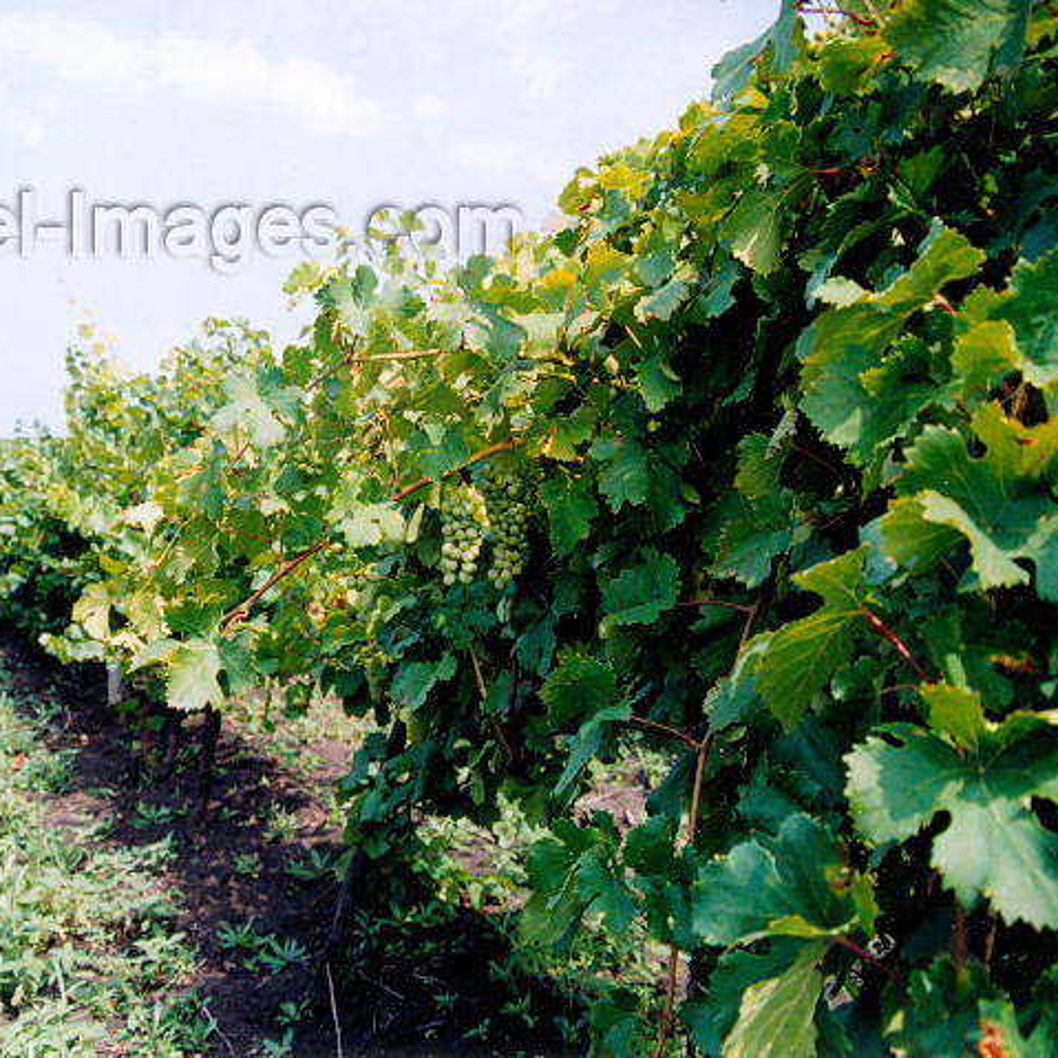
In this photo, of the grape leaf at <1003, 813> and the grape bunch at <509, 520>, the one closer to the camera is the grape leaf.
